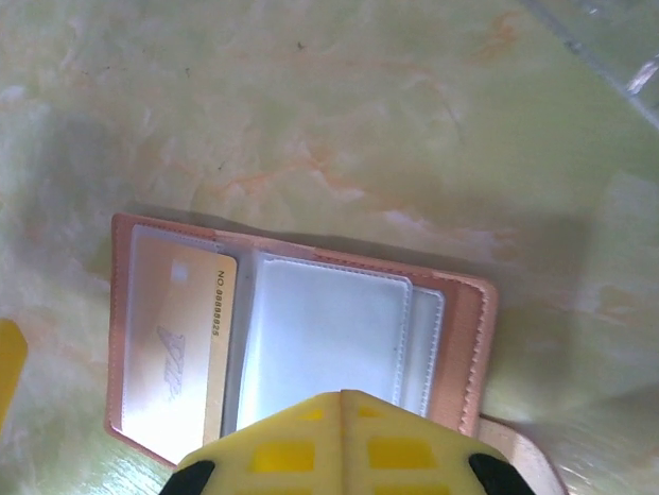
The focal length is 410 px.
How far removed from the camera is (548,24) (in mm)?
109

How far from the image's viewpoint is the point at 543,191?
0.111 metres

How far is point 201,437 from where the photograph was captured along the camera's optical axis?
0.169 m

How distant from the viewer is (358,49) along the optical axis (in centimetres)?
13.4

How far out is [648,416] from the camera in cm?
10.3

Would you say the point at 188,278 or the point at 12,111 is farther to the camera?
the point at 12,111

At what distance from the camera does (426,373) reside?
0.128 meters

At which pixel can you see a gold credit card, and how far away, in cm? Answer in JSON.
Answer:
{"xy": [187, 350], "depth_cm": 17.1}

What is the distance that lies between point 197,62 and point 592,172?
146 mm

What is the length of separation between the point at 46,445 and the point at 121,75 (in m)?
0.203

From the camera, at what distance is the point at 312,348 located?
0.476 ft

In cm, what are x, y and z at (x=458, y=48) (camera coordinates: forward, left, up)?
(12.0, -3.8, 5.8)

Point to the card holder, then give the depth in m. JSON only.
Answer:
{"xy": [456, 343], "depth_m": 0.124}

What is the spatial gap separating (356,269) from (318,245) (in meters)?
0.016

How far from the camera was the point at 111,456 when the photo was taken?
20.2cm

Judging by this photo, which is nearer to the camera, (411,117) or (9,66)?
(411,117)

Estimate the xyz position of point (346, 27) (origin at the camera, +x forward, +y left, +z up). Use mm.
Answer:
(136, -6, 73)

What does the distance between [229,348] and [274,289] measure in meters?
0.033

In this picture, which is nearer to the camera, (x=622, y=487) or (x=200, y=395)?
(x=622, y=487)
